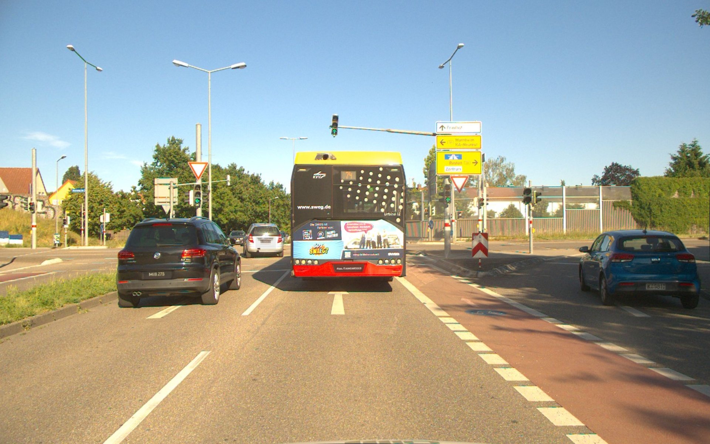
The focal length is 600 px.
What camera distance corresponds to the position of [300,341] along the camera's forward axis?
7787mm

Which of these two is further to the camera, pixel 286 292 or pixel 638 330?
pixel 286 292

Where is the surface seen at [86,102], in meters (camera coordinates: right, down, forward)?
(-18.26, -7.33, 39.71)

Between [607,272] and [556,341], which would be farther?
[607,272]

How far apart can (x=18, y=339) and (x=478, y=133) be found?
2107 centimetres

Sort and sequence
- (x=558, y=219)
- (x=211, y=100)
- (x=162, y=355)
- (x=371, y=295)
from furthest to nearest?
(x=558, y=219), (x=211, y=100), (x=371, y=295), (x=162, y=355)

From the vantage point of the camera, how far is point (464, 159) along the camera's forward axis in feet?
85.8

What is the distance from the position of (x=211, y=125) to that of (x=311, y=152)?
16642 mm

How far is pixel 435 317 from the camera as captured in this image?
995 cm

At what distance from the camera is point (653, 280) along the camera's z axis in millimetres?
10994

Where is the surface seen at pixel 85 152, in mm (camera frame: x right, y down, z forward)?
(-18209, -4164, 39560)

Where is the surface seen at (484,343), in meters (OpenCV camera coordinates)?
(1.61, 1.55, 7.79)

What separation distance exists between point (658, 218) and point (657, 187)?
336 cm

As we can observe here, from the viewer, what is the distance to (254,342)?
25.7 ft

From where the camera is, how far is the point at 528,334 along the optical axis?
8.51 m

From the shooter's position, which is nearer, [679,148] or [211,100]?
[211,100]

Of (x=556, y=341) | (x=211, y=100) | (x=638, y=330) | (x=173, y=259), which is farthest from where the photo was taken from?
(x=211, y=100)

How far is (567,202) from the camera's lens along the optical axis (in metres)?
73.6

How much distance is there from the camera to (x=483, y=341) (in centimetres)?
792

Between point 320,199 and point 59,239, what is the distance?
55283mm

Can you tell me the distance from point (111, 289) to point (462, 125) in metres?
17.3

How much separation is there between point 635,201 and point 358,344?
200 ft

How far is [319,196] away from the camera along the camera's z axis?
12.7 metres
